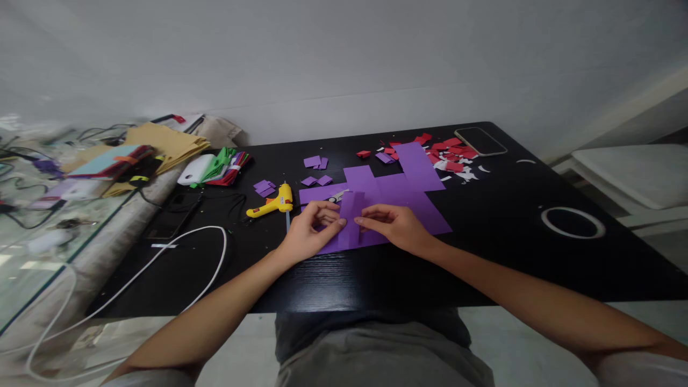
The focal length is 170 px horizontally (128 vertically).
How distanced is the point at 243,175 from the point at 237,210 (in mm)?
162

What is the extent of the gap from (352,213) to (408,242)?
0.102 meters

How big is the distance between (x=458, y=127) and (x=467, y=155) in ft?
0.487

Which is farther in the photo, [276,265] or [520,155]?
[520,155]

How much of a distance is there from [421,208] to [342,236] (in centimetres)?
20.3

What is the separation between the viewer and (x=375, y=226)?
276 millimetres

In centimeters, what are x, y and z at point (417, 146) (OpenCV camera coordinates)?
(23.0, -17.2, 48.2)

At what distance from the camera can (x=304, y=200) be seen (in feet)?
1.422

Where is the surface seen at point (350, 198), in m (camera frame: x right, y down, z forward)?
(0.025, 0.014, 0.282)

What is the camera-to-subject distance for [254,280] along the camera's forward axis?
0.259m

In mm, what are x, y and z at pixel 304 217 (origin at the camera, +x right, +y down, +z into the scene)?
(-50, 55, 275)

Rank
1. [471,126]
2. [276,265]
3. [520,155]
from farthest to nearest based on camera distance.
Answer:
[471,126], [520,155], [276,265]

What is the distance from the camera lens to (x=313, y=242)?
26.2 cm

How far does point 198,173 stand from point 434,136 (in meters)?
0.721

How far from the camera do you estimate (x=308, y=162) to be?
1.636 ft

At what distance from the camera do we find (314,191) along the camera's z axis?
441 millimetres

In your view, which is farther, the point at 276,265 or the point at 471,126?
the point at 471,126

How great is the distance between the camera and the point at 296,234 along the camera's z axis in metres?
0.266

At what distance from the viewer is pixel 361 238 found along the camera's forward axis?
0.342 m

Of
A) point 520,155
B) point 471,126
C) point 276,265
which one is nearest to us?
point 276,265

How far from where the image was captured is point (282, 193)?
42.1cm

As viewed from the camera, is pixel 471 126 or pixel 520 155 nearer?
pixel 520 155

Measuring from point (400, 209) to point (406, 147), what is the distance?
30.6 cm
